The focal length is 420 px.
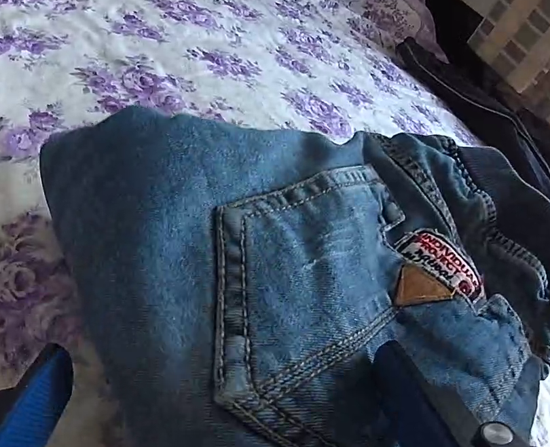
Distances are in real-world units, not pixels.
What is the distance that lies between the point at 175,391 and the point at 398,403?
2.25 inches

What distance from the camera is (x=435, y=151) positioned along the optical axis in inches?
8.08

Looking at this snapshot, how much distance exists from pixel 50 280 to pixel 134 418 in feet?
0.242

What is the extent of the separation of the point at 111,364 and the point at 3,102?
163 mm

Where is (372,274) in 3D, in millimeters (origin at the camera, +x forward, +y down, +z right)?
(141, 17, 34)

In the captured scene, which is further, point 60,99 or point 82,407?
point 60,99

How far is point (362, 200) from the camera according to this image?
0.524ft

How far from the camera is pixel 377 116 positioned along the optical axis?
0.406m

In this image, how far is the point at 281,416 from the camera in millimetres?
95

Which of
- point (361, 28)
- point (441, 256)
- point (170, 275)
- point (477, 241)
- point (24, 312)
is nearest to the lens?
point (170, 275)

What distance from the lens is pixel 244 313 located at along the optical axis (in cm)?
10.7

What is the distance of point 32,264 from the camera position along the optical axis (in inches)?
5.54

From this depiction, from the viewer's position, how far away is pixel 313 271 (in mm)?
125

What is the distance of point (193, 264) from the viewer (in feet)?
0.363

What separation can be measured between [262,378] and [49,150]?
0.105 metres

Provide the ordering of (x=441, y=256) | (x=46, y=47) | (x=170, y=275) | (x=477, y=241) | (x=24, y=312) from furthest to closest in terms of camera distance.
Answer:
(x=46, y=47) → (x=477, y=241) → (x=441, y=256) → (x=24, y=312) → (x=170, y=275)

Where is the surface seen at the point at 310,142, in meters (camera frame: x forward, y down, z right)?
(0.165, -0.032, 0.015)

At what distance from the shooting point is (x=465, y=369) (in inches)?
5.14

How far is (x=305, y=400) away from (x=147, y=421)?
0.041 metres

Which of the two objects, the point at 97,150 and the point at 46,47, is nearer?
the point at 97,150

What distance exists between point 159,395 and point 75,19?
11.27 inches

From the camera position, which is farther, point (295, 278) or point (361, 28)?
point (361, 28)

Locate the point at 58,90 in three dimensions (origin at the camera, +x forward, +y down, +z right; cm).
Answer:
(20.5, -7.7, -12.1)
